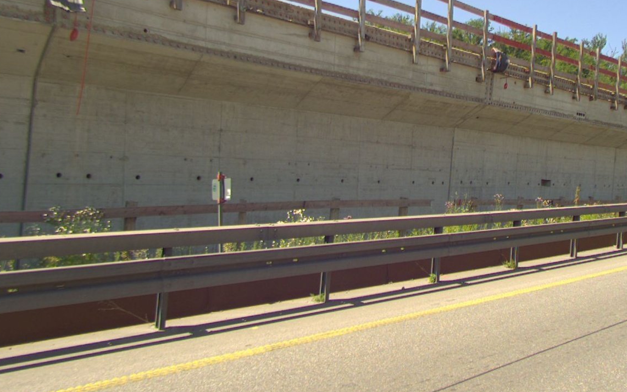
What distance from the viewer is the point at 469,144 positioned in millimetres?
14850

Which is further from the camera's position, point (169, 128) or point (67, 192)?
point (169, 128)

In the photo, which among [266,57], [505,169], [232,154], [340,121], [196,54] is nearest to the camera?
[196,54]

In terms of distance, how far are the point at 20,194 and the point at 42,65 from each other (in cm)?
190

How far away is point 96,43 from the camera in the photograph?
829cm

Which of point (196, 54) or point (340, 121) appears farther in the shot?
point (340, 121)

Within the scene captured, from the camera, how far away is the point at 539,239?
8.76 metres

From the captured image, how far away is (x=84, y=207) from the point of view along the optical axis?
30.1 feet

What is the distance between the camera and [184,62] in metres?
9.18

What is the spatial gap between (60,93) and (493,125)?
11.0 metres

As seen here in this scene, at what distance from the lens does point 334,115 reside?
12.0m

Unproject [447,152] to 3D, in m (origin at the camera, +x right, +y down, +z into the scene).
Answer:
(3.60, -1.13, 14.31)

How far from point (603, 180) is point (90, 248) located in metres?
19.6

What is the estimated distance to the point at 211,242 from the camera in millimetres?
5644

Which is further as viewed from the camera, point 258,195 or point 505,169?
point 505,169

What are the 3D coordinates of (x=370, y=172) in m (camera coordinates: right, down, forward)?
(1.35, -0.52, 12.77)

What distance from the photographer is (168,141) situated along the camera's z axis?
9.88 m

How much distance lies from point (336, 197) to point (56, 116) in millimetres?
5814

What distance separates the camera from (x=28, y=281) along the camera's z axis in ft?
28.8

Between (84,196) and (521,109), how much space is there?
1112cm

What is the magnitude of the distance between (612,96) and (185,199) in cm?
1489

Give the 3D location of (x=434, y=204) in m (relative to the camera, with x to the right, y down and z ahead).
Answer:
(3.20, 0.20, 14.17)

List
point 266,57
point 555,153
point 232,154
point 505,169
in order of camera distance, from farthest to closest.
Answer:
point 555,153 > point 505,169 > point 232,154 > point 266,57
